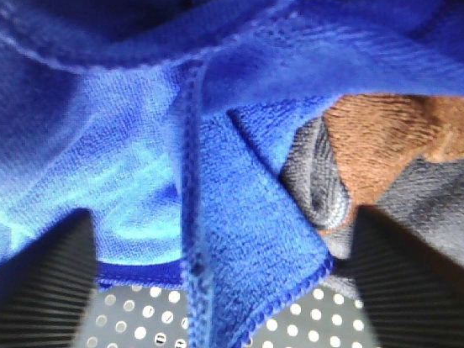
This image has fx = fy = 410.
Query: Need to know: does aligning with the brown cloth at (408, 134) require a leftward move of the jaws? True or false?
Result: False
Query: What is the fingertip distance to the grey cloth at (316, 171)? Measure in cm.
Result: 4.9 cm
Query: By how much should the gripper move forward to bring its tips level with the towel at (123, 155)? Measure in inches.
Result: 1.7 in
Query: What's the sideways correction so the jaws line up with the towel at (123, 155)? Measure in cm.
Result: Left by 3.7 cm
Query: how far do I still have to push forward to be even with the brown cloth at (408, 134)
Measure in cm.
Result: 1.9 cm
